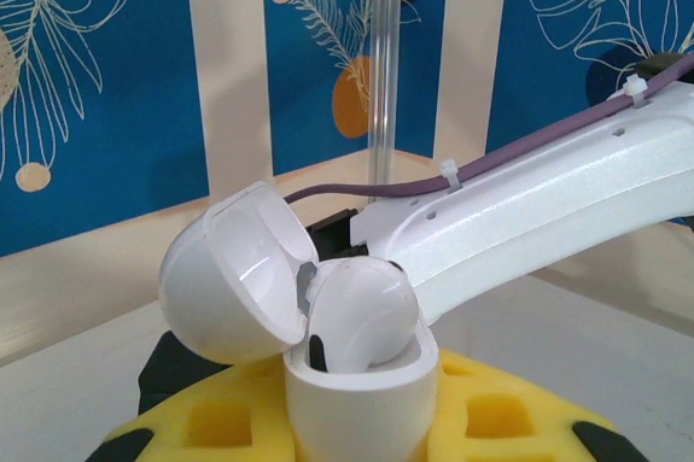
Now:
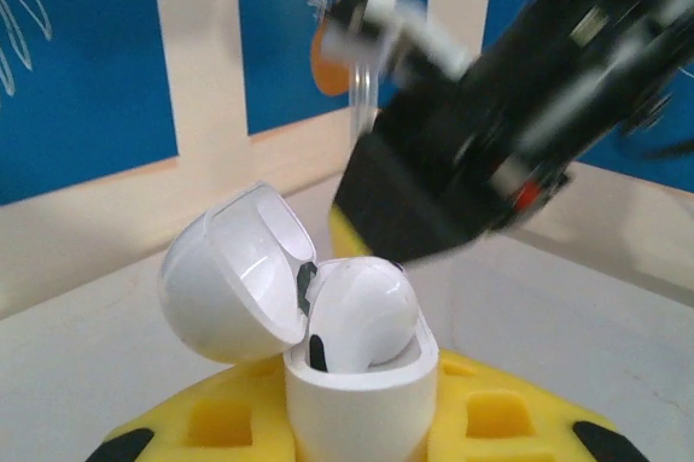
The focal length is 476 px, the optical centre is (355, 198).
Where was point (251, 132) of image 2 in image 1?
[276, 172]
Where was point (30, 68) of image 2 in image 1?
[83, 117]
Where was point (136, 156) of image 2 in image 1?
[172, 196]
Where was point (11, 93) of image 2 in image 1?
[66, 140]
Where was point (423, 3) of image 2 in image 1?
[436, 52]
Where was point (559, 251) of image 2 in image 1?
[573, 287]
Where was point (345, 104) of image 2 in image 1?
[364, 146]
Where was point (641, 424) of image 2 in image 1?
[654, 455]
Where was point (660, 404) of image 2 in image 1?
[673, 436]
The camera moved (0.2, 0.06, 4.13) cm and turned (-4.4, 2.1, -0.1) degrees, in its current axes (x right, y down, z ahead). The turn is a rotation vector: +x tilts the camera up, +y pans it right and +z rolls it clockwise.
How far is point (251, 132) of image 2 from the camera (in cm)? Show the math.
Match in image 1: (276, 172)
Lens distortion: small
Corrected for the turn = (276, 172) rotated by (4.4, -2.1, 0.1) degrees = (257, 135)
Shift in x = 257 - 251 = 6 px, too small to triangulate
Depth by eye ≈ 78.3 cm
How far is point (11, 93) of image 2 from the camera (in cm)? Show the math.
Match in image 1: (66, 140)
Lens distortion: small
Corrected for the turn = (66, 140) rotated by (4.4, -2.1, 0.1) degrees = (38, 100)
Shift in x = 38 - 11 = 27 px
Pixels from centre = 38 - 355 = -317 px
Depth = (focal length × move right - pixels from centre × move ahead) / shift = (476 × 0.2 - (-317) × 4.13) / 27 = (95.2 - (-1309.21)) / 27 = 1404.41 / 27 = 52.0 cm
